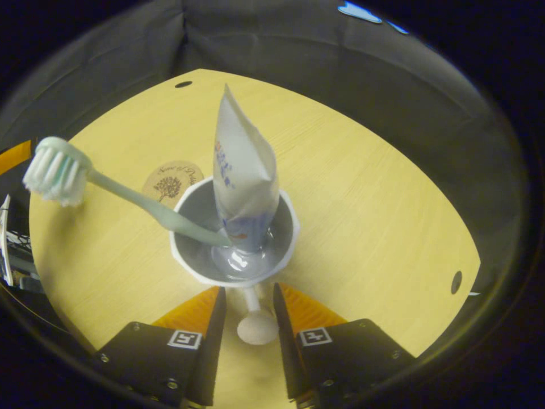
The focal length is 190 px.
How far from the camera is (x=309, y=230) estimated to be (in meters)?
0.208

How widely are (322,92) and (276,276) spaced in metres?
0.523

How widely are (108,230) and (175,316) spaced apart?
0.209 m

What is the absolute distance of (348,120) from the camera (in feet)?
1.096

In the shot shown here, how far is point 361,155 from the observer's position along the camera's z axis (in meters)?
0.277

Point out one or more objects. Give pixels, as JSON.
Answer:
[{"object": "pale green toothbrush", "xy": [122, 193]}]

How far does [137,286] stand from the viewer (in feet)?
0.512

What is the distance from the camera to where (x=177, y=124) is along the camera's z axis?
300 millimetres

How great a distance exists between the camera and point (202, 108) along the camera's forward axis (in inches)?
12.96

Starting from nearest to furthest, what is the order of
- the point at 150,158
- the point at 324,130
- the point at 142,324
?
1. the point at 142,324
2. the point at 150,158
3. the point at 324,130

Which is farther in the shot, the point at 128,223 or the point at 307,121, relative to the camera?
the point at 307,121

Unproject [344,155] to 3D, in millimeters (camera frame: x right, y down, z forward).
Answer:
(116, -88, 273)

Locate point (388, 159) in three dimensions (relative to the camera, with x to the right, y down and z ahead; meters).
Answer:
(0.209, -0.094, 0.280)

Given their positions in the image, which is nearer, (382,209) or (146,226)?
(146,226)

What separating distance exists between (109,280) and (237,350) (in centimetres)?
19.2

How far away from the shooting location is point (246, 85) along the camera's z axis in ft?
1.300

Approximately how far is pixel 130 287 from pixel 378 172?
0.394m

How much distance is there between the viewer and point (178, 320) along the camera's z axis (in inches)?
3.05
